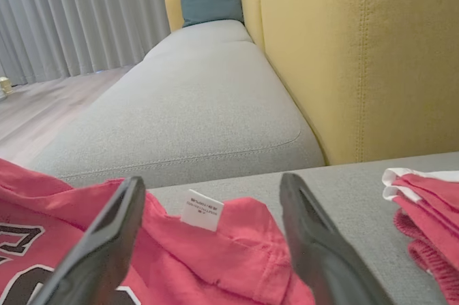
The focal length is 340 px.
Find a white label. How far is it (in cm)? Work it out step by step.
Location: (202, 209)
Endpoints: (185, 205), (219, 217)
Size in the image = √((219 − 185)² + (217 − 205)²) = 36 px
Actual size ≈ 2.4 cm
Depth = focal length × actual size ÷ size in the image = 340 × 2.4 ÷ 36 = 22.7 cm
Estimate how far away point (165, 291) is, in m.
0.22
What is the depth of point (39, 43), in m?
3.62
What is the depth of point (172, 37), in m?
2.14
